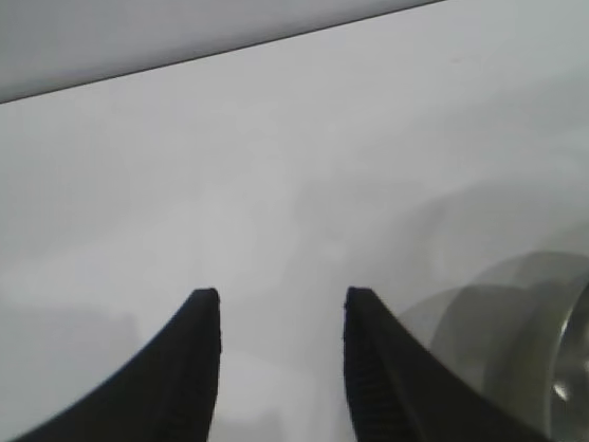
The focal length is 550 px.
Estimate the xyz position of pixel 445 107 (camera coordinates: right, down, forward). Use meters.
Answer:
(0.104, -0.079, 0.377)

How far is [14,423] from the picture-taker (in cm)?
24.6

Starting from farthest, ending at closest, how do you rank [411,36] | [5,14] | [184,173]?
1. [411,36]
2. [184,173]
3. [5,14]

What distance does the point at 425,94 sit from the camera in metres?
0.376

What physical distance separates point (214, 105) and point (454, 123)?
166 mm

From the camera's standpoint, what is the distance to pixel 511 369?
32.0cm

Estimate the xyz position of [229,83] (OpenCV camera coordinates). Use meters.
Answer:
(-0.040, -0.085, 0.332)

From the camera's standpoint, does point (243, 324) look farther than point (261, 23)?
No

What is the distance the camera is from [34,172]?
0.281 m

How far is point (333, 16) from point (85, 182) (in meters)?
0.202

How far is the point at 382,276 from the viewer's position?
12.70 inches

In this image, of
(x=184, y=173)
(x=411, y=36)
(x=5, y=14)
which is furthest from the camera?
(x=411, y=36)

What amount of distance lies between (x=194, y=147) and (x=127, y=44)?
68 mm

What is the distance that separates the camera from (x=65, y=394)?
0.838 feet

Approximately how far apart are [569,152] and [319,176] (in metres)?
0.193

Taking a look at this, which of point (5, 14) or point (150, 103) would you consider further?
point (150, 103)

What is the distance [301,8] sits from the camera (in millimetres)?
349

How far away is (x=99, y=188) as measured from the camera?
0.946 feet

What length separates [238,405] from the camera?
0.277 meters

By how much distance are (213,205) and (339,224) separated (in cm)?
7.6

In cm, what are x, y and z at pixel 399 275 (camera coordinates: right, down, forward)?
(6.2, 3.2, 32.6)

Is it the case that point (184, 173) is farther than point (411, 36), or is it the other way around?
point (411, 36)

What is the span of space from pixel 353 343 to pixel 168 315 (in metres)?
0.184
